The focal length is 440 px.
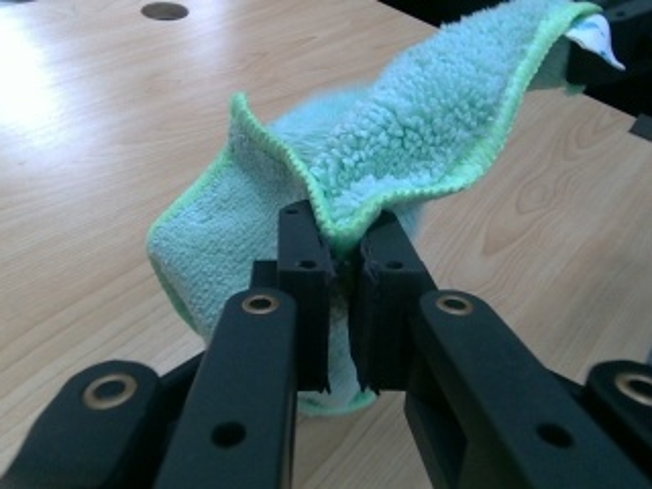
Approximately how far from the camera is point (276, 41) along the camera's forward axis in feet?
1.463

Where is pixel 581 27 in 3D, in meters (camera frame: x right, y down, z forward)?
(0.077, -0.066, 0.136)

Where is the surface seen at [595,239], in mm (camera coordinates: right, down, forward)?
(184, -3, 311)

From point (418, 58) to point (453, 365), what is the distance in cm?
9.4

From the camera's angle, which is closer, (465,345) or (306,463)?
(465,345)

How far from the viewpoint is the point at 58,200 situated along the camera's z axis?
0.851ft

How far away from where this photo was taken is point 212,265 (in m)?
0.121

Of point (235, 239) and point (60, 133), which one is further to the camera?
point (60, 133)

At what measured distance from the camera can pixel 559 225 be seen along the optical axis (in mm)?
315

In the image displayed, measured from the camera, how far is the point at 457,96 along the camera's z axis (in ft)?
0.377

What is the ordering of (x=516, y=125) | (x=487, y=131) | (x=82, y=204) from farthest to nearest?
1. (x=516, y=125)
2. (x=82, y=204)
3. (x=487, y=131)

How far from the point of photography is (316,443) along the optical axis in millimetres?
191

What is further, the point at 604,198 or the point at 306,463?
the point at 604,198

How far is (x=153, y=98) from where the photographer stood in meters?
0.346

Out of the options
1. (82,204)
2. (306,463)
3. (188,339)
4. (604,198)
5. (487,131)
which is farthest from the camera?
(604,198)

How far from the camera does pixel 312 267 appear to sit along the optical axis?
8.3cm

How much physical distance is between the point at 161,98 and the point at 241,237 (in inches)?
10.92

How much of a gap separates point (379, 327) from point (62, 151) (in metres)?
0.292

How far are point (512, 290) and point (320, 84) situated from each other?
24.6 cm

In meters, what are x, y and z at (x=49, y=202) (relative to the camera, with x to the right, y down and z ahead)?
(-0.168, -0.025, 0.258)

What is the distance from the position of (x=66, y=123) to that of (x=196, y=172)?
0.361 ft

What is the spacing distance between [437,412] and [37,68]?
419 mm

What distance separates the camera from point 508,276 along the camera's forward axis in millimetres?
276
